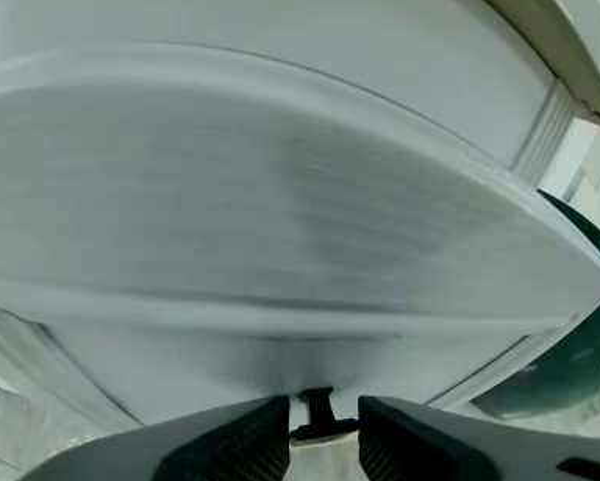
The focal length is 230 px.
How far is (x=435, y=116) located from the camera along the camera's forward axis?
13.6cm

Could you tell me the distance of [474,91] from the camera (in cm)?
12.2

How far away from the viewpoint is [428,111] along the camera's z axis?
13.3 centimetres

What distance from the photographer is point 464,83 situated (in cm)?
12.0

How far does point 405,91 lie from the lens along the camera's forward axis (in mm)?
124

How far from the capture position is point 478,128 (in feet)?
0.450

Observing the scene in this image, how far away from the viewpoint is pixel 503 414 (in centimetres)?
52.4
